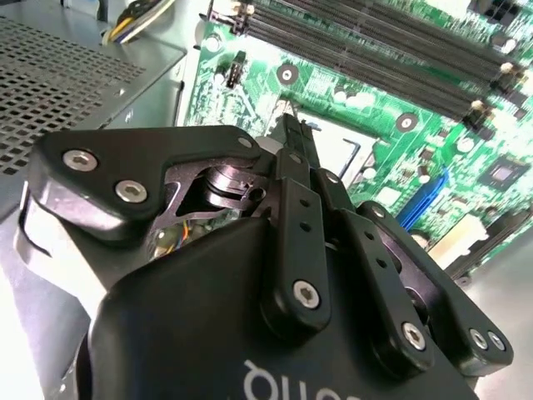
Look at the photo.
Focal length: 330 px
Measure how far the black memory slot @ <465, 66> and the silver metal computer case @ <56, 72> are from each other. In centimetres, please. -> 19.2 centimetres.
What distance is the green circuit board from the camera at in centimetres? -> 19.7 centimetres.
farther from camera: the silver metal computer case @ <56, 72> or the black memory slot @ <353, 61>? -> The black memory slot.
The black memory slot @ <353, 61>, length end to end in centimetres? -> 12.5 centimetres.
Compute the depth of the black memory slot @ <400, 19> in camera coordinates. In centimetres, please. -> 15.7 centimetres.
